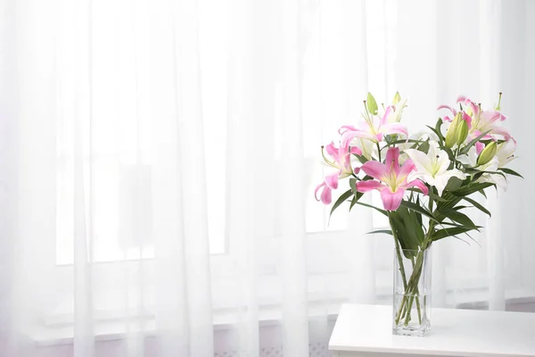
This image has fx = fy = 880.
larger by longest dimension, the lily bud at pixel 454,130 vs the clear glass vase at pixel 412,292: the clear glass vase
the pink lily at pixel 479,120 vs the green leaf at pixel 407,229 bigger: the pink lily
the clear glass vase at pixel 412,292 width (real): 0.10 meters
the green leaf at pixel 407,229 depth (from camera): 2.38 meters
